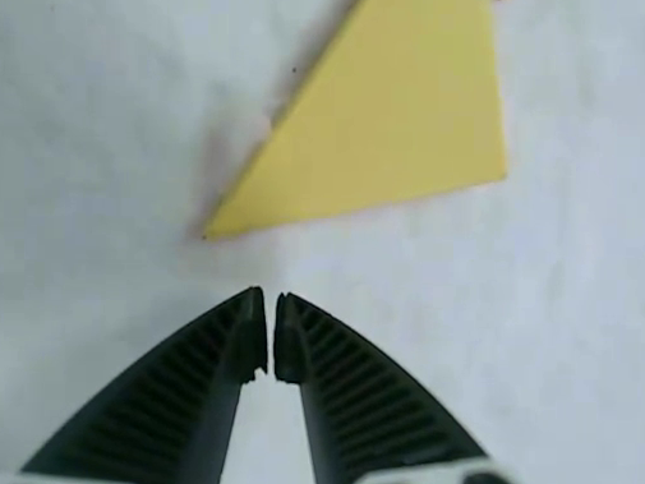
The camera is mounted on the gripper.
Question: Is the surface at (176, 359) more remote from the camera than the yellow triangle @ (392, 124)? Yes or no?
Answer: no

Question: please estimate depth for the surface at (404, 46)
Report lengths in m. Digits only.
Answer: 0.139

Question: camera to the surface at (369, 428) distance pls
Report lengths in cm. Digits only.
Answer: 9.4

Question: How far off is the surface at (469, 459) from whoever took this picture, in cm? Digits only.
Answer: 8.9

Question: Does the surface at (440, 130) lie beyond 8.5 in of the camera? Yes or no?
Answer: no

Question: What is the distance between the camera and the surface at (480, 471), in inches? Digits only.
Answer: 3.3

